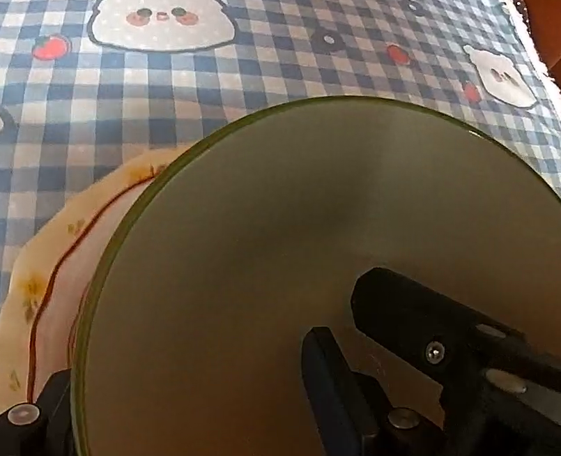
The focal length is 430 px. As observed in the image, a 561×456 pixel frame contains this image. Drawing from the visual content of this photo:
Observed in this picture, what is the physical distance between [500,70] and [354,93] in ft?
0.72

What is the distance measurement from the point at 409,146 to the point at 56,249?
124mm

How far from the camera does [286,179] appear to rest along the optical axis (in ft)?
0.34

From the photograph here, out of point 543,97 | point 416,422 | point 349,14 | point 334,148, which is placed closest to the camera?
point 416,422

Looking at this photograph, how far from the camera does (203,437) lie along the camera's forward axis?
9.3cm

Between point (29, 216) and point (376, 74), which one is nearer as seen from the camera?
point (29, 216)

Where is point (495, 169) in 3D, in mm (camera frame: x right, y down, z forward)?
(57, -15, 103)

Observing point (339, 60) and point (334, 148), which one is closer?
point (334, 148)

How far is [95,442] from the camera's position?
6.2 cm

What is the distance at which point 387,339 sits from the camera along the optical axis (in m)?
0.11

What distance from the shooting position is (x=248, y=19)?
0.946 ft

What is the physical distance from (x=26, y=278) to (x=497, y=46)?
19.51 inches

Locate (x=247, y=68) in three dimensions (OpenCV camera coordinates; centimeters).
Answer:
(-2.0, -10.4, 26.6)

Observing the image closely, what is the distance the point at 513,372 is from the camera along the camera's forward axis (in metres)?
0.07

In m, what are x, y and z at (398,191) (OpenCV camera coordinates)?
(0.033, -0.010, 0.114)

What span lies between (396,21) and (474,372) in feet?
1.19

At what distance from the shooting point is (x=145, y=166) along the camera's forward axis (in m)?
0.17

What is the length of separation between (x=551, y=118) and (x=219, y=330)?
456mm

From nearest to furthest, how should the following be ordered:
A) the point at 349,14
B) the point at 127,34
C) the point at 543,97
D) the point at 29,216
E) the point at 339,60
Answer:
1. the point at 29,216
2. the point at 127,34
3. the point at 339,60
4. the point at 349,14
5. the point at 543,97

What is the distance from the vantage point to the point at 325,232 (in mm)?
119

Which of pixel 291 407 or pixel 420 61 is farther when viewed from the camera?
pixel 420 61

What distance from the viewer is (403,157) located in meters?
0.11

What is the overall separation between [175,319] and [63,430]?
0.04 m
